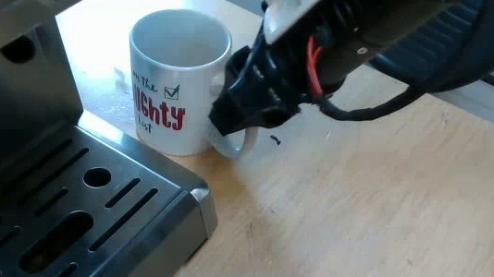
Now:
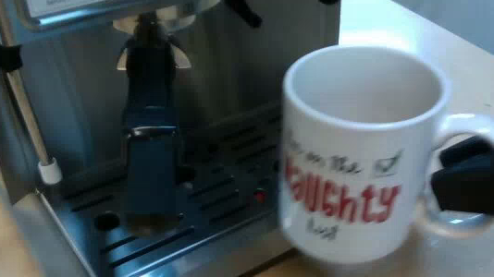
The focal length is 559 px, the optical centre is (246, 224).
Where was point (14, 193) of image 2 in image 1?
out of view
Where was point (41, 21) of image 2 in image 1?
out of view
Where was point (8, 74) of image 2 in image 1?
out of view
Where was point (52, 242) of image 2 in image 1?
out of view
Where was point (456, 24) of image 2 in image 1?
out of view
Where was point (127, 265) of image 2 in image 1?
out of view
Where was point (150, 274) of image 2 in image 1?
out of view
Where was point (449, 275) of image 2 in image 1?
out of view
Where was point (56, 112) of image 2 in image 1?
out of view
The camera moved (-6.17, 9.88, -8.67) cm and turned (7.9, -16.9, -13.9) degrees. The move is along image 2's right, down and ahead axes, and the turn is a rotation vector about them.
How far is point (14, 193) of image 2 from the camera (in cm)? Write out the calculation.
In image 1: out of view, so can't triangulate
Estimated depth ≈ 41.2 cm
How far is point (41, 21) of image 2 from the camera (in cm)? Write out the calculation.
In image 1: out of view, so can't triangulate
Estimated depth ≈ 23.4 cm
